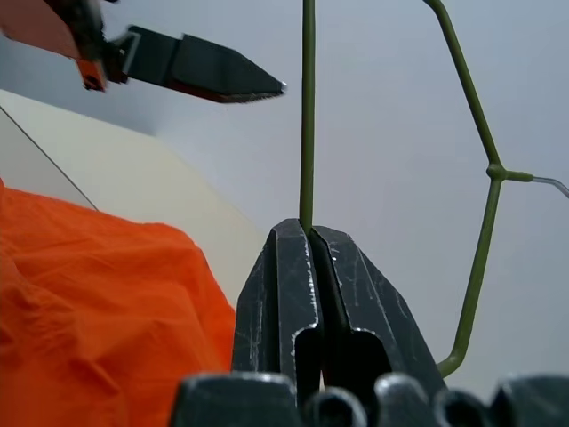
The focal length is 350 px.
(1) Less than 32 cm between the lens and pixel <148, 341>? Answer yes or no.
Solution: Yes.
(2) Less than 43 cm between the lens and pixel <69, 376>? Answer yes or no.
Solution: Yes.
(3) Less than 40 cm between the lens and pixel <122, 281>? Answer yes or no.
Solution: Yes.
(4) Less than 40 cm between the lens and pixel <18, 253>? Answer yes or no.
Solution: Yes.
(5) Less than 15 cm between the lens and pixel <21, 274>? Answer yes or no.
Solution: No.
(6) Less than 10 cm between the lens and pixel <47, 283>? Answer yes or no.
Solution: No.
